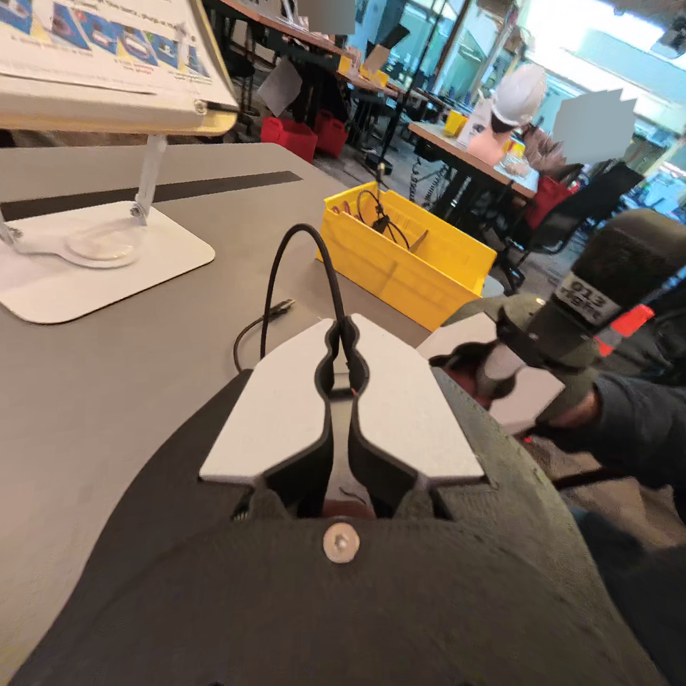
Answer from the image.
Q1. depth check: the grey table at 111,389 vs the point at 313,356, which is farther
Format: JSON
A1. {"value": "grey table at 111,389"}

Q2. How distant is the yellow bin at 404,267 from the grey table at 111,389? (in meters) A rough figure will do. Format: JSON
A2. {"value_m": 0.38}

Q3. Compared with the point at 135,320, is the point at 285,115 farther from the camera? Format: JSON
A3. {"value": true}

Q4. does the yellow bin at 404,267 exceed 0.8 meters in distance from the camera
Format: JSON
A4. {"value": false}

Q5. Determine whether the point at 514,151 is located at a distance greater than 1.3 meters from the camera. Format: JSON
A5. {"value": true}

